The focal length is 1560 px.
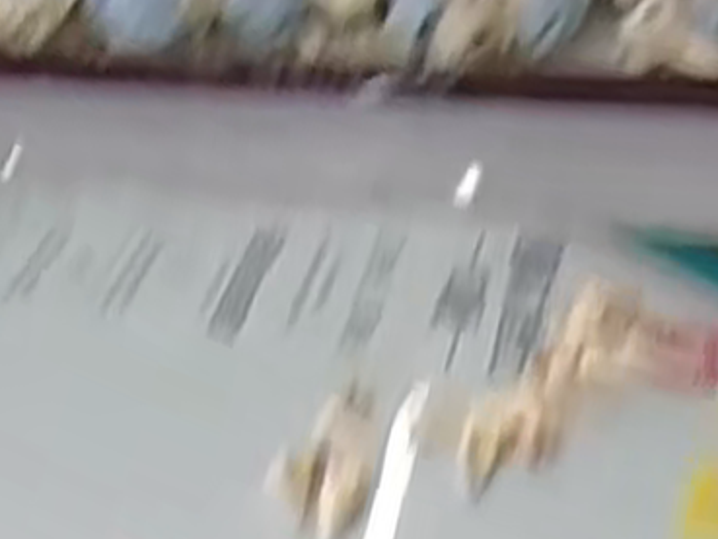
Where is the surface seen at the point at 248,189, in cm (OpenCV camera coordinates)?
(-2.6, -1.9, 36.4)

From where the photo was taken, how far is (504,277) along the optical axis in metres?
0.326

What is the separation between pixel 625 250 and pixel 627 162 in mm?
58

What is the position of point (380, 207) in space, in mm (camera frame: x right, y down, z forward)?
(5, -14, 352)

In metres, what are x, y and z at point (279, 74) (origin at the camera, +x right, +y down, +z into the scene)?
(-0.021, -0.051, 0.403)

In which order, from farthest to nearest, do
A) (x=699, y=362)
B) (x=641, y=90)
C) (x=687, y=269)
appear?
(x=641, y=90) > (x=687, y=269) > (x=699, y=362)

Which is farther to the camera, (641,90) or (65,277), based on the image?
(641,90)

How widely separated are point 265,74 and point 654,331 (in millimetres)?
144

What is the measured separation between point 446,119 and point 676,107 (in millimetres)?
57

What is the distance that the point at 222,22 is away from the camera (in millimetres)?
409

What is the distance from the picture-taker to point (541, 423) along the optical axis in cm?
27.9

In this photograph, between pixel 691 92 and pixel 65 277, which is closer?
pixel 65 277

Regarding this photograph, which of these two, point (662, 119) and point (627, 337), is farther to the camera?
point (662, 119)

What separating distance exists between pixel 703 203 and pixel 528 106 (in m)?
0.050

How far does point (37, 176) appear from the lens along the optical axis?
37.0 centimetres

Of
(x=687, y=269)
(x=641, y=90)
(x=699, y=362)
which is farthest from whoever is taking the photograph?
(x=641, y=90)

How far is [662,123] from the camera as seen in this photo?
0.388 m

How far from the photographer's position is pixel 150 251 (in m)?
0.342

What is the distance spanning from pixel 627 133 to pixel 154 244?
125mm

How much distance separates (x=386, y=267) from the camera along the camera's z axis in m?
0.331

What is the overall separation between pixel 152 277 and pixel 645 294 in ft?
0.342

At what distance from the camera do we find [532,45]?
404 mm

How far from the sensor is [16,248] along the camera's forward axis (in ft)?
1.138
